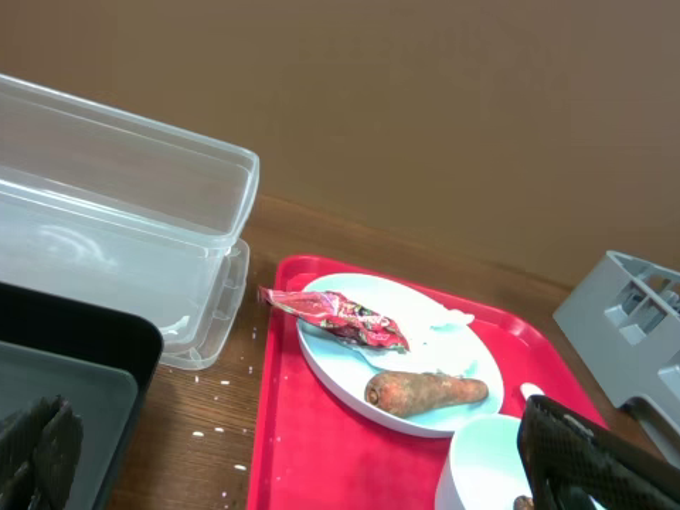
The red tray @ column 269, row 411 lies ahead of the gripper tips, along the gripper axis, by 6.3 inches.
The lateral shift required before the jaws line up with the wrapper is 1.3 inches right.
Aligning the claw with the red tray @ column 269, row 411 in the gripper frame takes 0.8 inches left and 6.2 inches down.
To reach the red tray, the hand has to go left.
